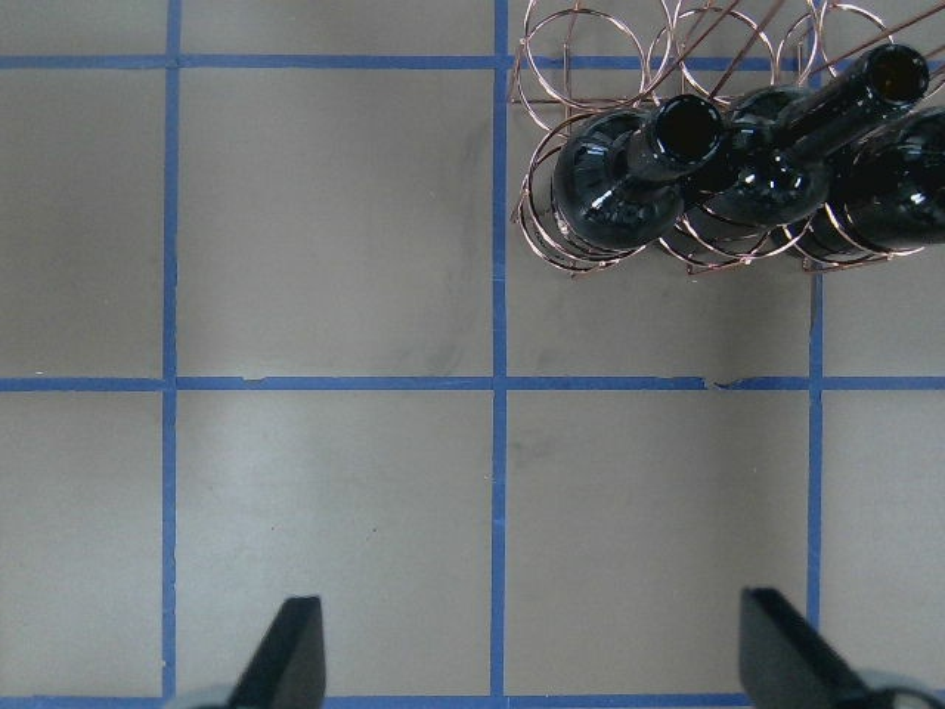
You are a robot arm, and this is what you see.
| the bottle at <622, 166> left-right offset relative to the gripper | right 2.2 inches |
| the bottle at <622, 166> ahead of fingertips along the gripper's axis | 6.8 inches |
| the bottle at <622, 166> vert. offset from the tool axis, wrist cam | up 5.2 inches |
